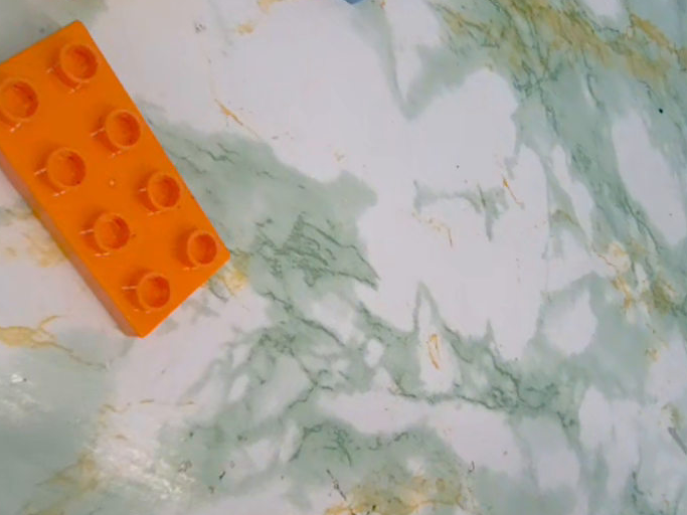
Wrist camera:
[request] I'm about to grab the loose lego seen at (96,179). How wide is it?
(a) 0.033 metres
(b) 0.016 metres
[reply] a
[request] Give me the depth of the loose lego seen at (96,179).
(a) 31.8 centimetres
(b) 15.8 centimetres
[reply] b
